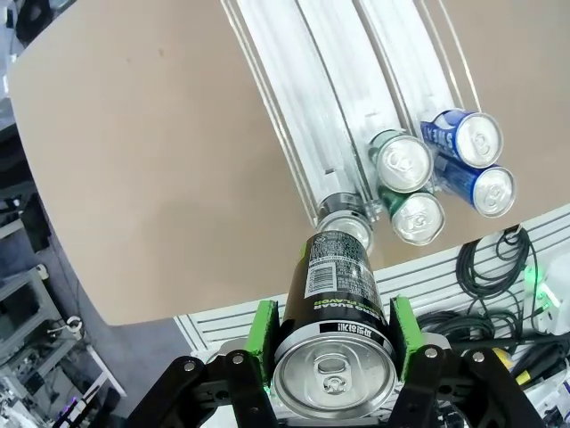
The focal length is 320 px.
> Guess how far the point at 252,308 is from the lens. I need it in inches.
The distance between the lens and the point at 252,308 is 27.0 in.
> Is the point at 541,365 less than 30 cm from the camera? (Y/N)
N
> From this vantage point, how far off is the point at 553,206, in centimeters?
From the viewpoint of this photo, the point at 553,206 is 38.3 cm away.
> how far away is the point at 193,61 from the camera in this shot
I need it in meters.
Looking through the camera, the point at 193,61 is about 0.397 m away.
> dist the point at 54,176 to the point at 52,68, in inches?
The vector from the point at 54,176 to the point at 52,68 has a length of 8.0 in.
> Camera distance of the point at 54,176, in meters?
Looking through the camera, the point at 54,176 is about 0.493 m away.
